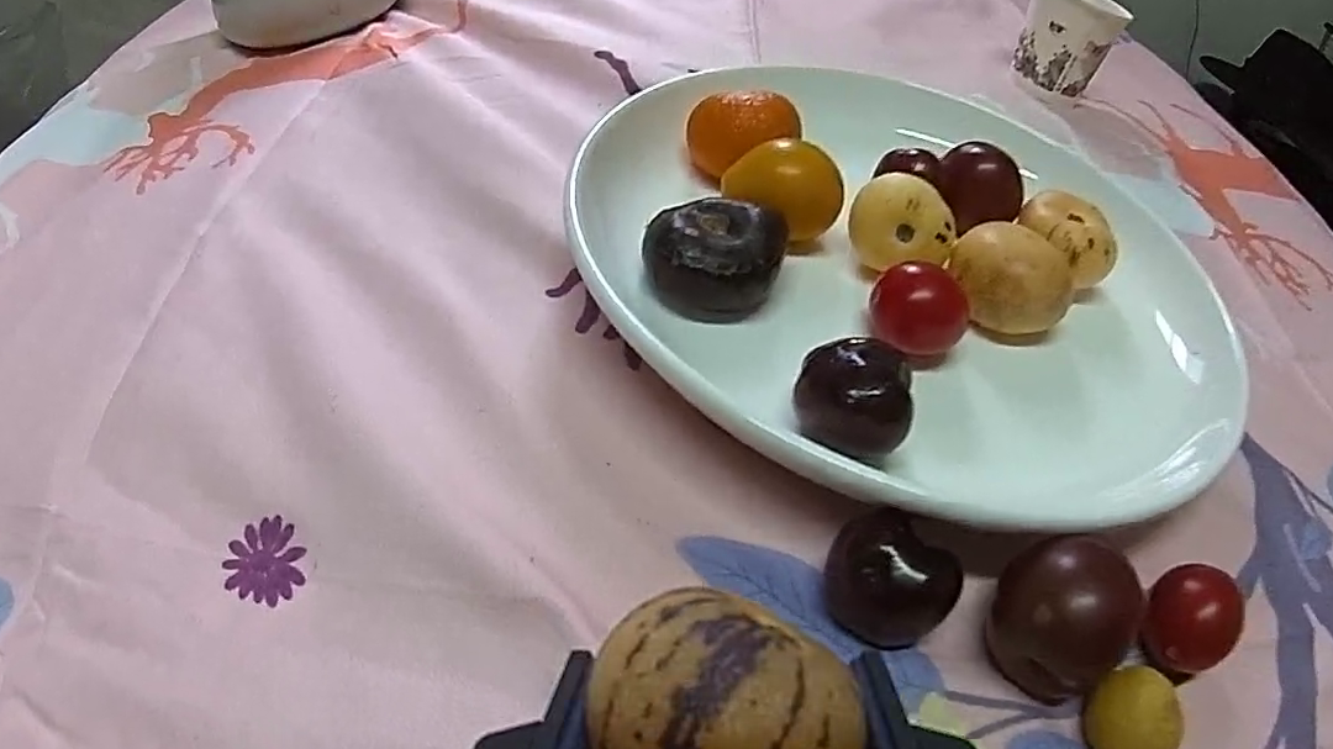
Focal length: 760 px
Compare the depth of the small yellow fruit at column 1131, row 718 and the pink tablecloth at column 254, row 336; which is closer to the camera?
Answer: The small yellow fruit, by the look of it.
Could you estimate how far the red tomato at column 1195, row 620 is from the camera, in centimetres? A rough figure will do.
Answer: Around 18 centimetres.
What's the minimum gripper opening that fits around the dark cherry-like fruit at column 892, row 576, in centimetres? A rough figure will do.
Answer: I'd put it at 3 centimetres.
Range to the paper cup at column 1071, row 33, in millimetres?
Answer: The camera is 393 millimetres from the paper cup at column 1071, row 33.
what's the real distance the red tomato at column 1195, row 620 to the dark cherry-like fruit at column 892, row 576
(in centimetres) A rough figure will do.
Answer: Close to 9 centimetres.
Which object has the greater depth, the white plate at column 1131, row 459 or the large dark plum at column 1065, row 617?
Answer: The white plate is farther.
